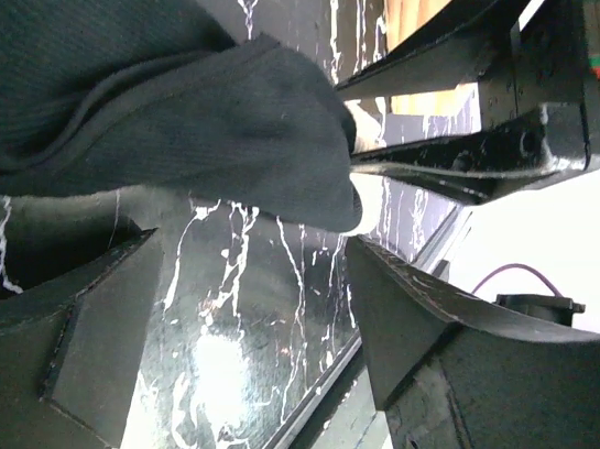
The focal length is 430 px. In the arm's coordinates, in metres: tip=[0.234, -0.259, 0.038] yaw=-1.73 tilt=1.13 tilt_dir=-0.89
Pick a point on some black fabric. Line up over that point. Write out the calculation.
Black fabric: at (91, 79)
Spot straight below the gripper: (185, 231)
Offset right in the image ≈ -0.046 m
Offset up in the image ≈ 0.052 m
Image right, in the arm's axes = (cos(yaw), sin(yaw)) = (cos(-1.73), sin(-1.73)) = (-0.159, -0.987)
Image up, in the arm's axes = (-sin(yaw), cos(yaw)) = (0.987, -0.159)
Move = offset right × image right + offset up × image up = -0.046 × (-0.159, -0.987) + 0.052 × (0.987, -0.159) = (0.059, 0.037) m
Target = tip + move = (0.234, -0.259) + (0.059, 0.037) = (0.293, -0.222) m
Distance to move = √(0.059² + 0.037²) = 0.070 m
Lined up to begin with (within 0.02 m)? 0.070 ≥ 0.02, so no
